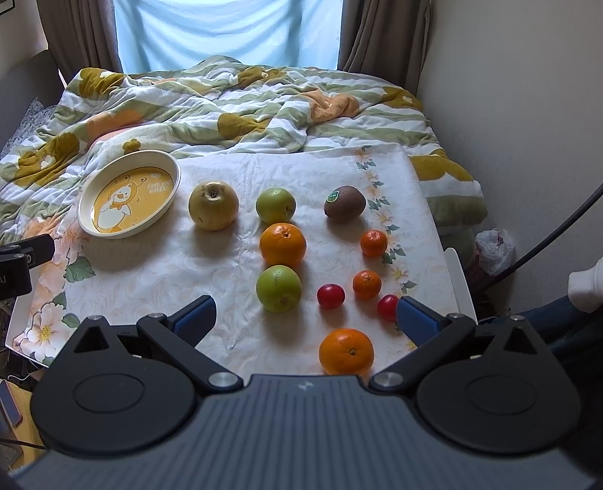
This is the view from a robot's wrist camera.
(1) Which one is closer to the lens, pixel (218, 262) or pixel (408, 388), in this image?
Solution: pixel (408, 388)
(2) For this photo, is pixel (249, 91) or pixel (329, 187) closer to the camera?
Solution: pixel (329, 187)
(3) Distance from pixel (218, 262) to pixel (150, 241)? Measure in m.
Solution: 0.114 m
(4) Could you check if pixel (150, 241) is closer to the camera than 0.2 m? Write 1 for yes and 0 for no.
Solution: 0
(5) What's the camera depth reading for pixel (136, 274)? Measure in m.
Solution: 0.330 m
